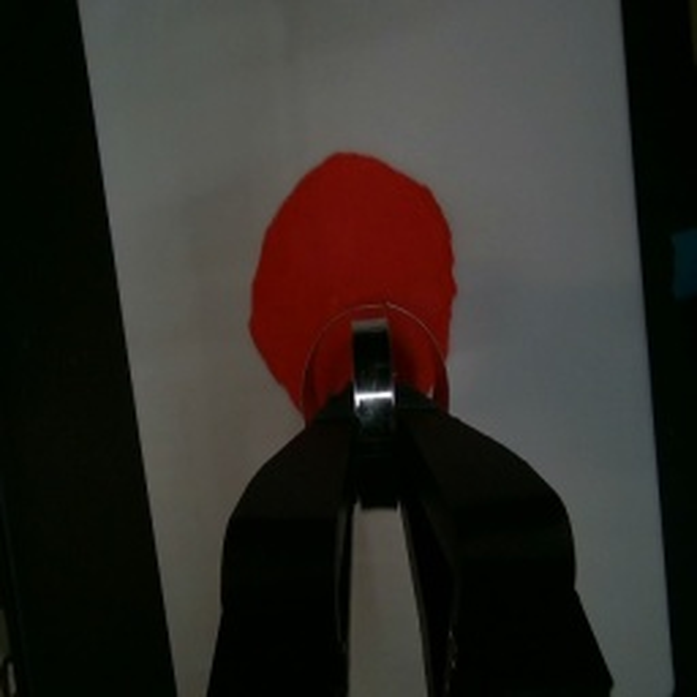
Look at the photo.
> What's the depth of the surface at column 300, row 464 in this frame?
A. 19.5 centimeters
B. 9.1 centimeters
B
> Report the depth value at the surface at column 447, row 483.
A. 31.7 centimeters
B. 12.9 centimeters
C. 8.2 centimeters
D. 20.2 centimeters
C
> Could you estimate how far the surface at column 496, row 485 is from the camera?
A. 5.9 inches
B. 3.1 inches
B
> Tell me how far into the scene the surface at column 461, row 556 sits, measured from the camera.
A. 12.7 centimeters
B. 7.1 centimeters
B
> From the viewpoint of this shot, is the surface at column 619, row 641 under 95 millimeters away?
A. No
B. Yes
A
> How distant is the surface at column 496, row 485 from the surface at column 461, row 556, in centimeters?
1.4 centimeters.
